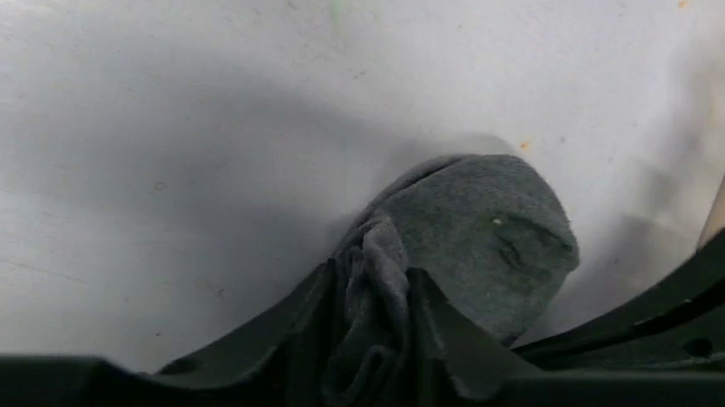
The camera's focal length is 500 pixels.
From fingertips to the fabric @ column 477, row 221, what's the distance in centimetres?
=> 4.1 cm.
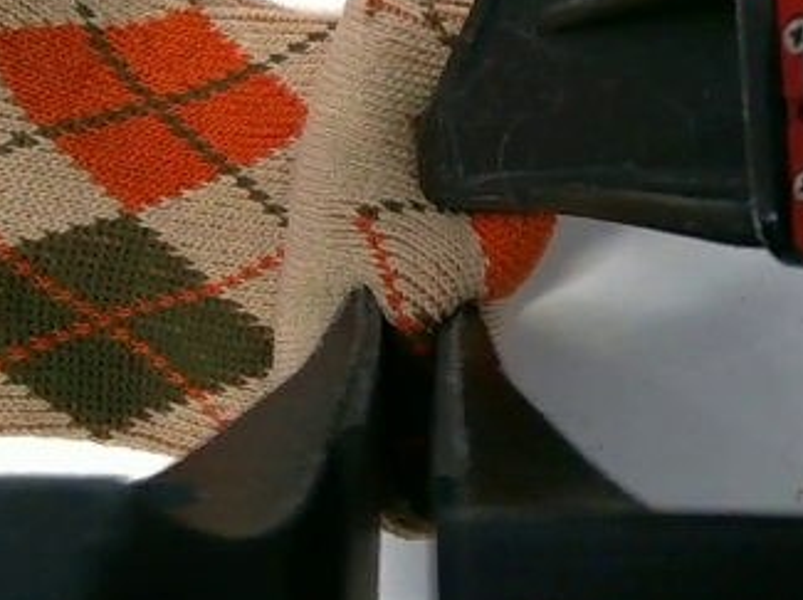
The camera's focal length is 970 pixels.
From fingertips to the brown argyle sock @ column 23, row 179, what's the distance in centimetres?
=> 7.6 cm.
